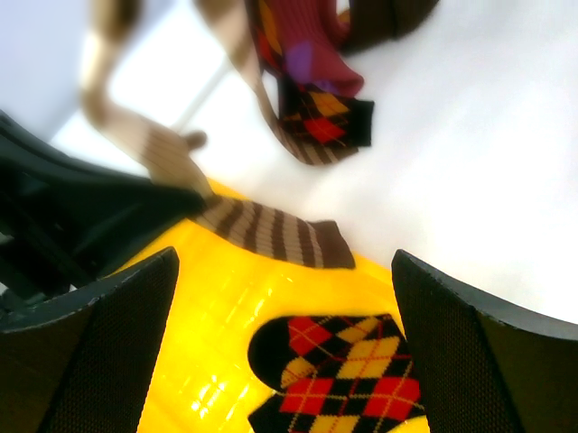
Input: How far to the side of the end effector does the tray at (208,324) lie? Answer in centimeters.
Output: Best guess: 8.6 cm left.
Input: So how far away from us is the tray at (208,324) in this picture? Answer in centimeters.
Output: Its depth is about 37.9 cm.
